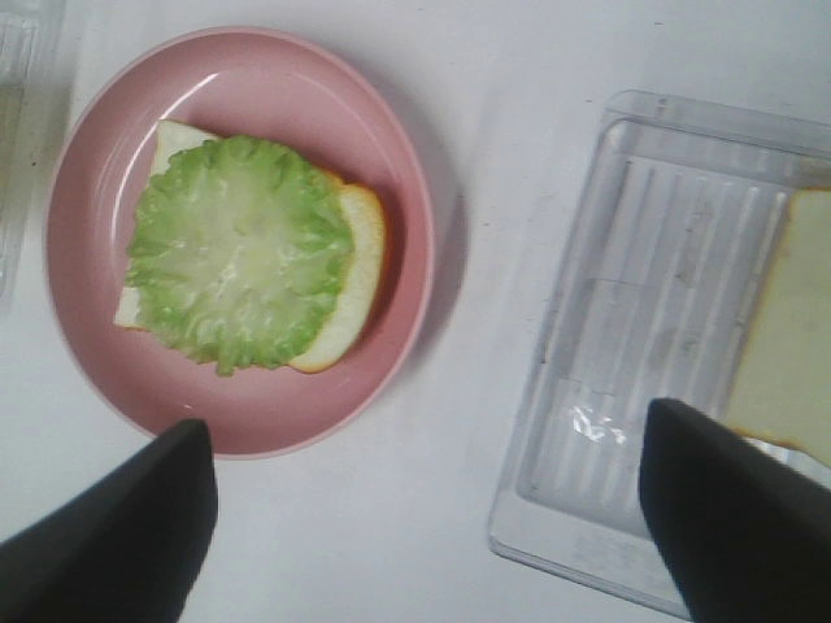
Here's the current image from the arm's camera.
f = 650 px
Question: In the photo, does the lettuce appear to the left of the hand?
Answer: yes

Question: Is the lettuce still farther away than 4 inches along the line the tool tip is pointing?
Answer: yes

